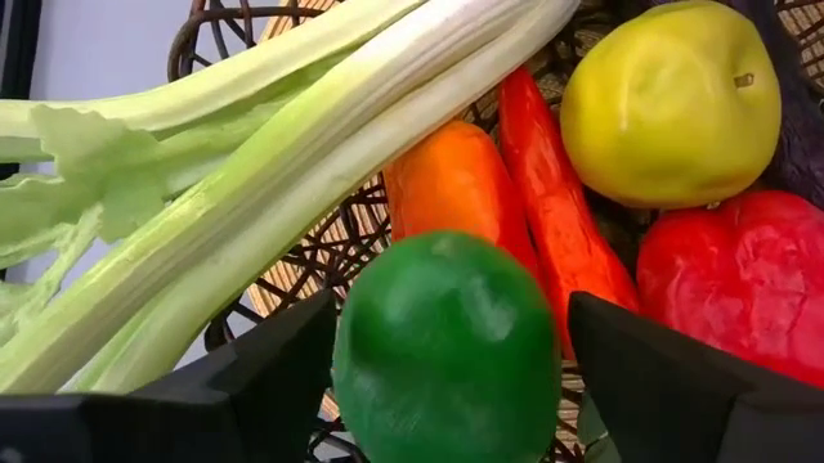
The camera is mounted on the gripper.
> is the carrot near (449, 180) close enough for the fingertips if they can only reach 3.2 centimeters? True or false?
false
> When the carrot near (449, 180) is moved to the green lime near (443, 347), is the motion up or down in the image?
down
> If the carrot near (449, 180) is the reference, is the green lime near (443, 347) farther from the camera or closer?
closer
